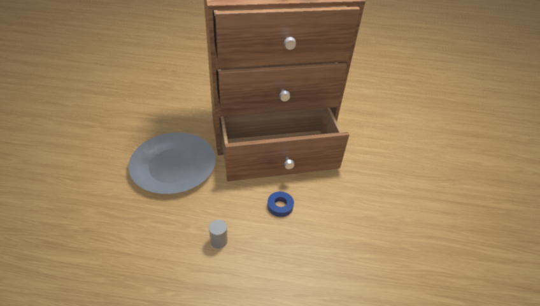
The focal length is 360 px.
Input: Tell me the distance from the camera to the plate at (172, 162). Answer in cm.
Output: about 104.1 cm
Input: Tell me the distance from the camera to the cylinder at (218, 233). Answer in cm.
Output: about 81.9 cm
Input: Tell me the distance from the camera to point (480, 261). Answer in cm.
Output: about 87.3 cm
Input: Tell me the distance from the camera to point (17, 85). Answer in cm.
Output: about 126.7 cm
Input: Tell me the distance from the camera to point (173, 142). Answer in cm.
Output: about 109.2 cm
